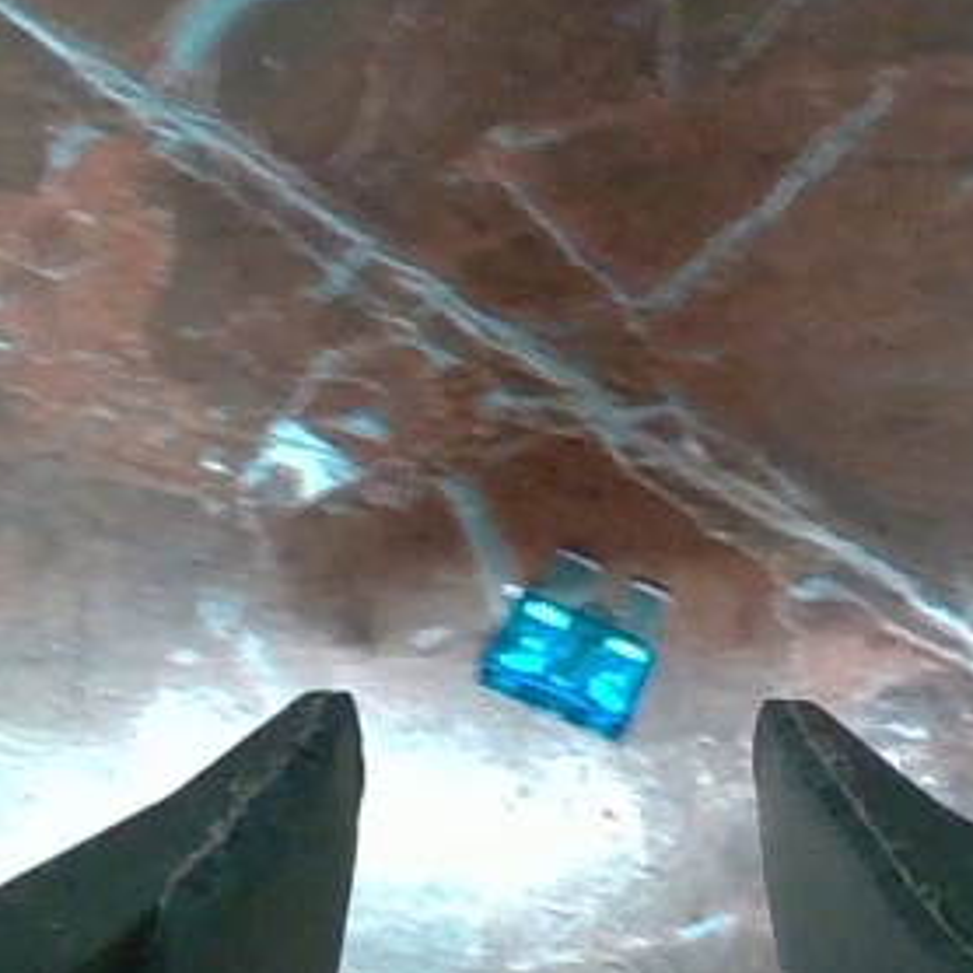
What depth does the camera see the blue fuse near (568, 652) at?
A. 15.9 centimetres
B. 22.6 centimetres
A.
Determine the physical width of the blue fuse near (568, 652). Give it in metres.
0.017 metres
